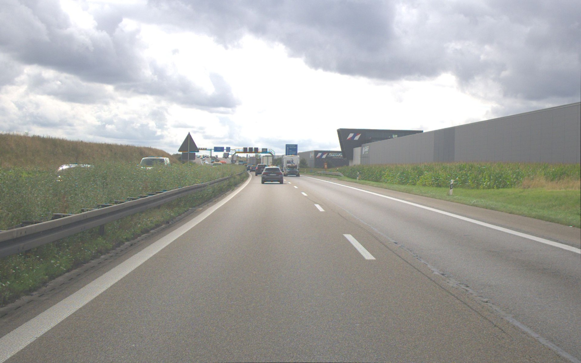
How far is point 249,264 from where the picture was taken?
1608cm

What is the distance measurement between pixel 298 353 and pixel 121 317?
2.52m

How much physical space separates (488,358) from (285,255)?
9.38 meters

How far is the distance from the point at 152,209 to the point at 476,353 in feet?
52.2

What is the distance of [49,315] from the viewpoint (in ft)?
34.3

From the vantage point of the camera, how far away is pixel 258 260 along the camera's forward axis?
16512 mm

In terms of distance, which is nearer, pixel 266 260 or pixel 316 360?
pixel 316 360

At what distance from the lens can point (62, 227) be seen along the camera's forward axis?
14.0m

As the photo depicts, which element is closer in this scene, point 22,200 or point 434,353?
point 434,353

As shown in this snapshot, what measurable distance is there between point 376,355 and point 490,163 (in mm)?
59799

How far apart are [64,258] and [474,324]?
7.28m

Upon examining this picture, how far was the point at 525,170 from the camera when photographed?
64.0 meters

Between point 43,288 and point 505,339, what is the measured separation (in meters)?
5.97

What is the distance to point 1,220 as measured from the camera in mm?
12692

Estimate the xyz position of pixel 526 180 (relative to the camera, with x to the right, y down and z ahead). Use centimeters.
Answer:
(1335, 17, 5818)

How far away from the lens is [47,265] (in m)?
13.6

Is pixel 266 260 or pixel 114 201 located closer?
pixel 266 260

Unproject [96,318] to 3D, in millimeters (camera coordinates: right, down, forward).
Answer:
(-1919, 1394, 10361)

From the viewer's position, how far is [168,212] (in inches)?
1087

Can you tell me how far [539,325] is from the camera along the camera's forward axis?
394 inches

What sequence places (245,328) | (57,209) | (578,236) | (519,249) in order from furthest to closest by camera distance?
(578,236) → (519,249) → (57,209) → (245,328)

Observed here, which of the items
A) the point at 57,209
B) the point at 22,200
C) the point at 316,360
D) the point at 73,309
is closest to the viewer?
the point at 316,360

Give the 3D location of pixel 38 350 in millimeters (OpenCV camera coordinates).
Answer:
(-2057, 1410, 8526)
